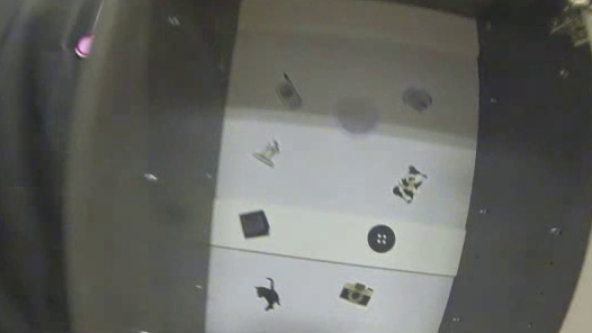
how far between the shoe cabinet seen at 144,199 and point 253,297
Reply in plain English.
Approximately 26.3 centimetres.
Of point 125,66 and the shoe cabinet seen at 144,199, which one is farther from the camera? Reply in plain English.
It's the shoe cabinet seen at 144,199.
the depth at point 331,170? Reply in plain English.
Around 48.4 centimetres.
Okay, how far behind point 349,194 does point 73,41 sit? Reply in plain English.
By about 11.9 centimetres.
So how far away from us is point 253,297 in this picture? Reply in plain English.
Point 253,297 sits about 47.7 centimetres away.
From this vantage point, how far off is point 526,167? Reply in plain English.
I'd estimate 32.0 centimetres.
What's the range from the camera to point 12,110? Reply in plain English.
59.2 centimetres from the camera.
